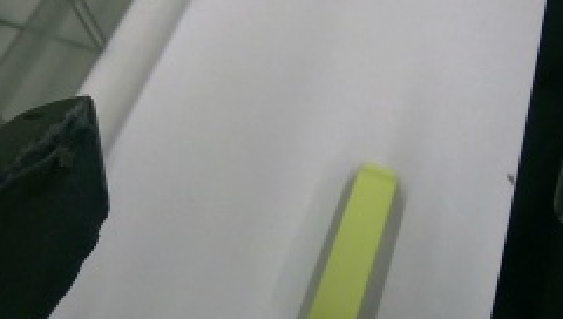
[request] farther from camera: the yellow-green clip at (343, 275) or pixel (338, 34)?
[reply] Pixel (338, 34), it's more distant.
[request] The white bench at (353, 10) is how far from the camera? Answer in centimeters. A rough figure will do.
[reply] I'd estimate 20 centimeters.
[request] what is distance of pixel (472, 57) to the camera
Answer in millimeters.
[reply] Depth: 188 millimeters.
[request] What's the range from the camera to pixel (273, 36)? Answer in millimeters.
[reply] Close to 195 millimeters.
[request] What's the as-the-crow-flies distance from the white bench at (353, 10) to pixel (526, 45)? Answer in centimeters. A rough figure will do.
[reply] Around 7 centimeters, point to point.
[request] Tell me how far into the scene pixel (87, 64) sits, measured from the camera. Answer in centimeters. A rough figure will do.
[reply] 19 centimeters, roughly.
